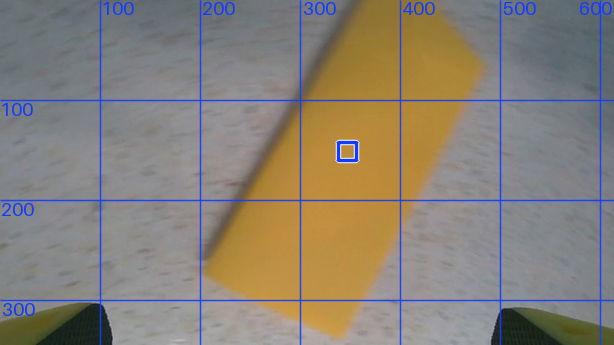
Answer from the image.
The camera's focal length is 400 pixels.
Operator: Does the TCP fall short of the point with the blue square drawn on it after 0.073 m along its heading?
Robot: Yes.
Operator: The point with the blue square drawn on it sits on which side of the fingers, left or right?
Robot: Right.
